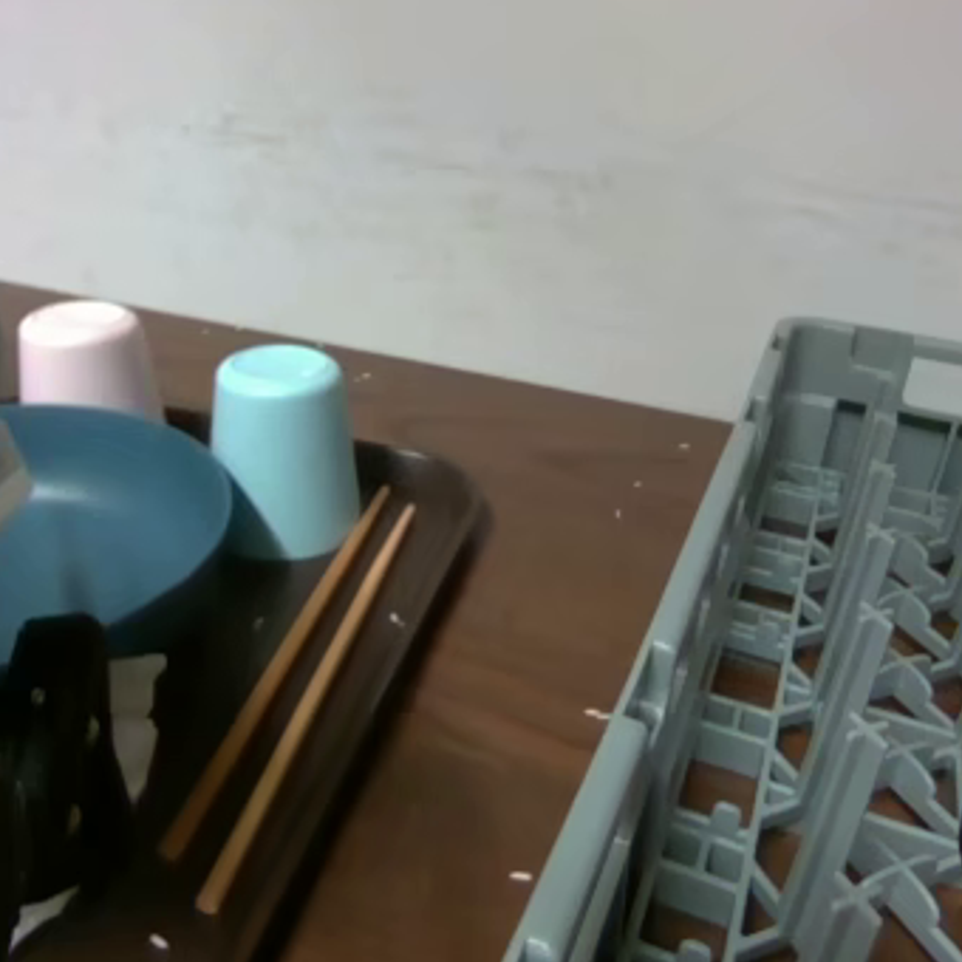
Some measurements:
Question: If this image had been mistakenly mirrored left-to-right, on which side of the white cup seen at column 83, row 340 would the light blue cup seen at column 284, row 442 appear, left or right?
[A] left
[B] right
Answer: A

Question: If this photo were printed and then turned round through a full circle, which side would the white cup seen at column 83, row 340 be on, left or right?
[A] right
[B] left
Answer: B

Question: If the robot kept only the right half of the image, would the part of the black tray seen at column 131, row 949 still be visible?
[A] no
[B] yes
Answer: A

